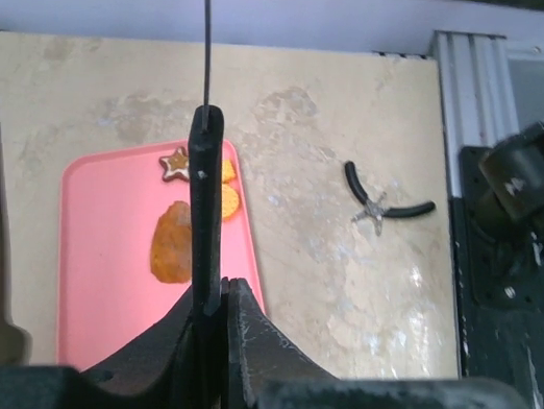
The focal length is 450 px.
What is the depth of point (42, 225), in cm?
54.0
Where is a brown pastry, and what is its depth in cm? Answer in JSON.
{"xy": [171, 240], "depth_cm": 49.8}
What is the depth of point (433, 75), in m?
0.61
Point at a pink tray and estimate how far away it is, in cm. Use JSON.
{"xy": [116, 301], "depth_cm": 49.3}
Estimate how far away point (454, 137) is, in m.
0.56
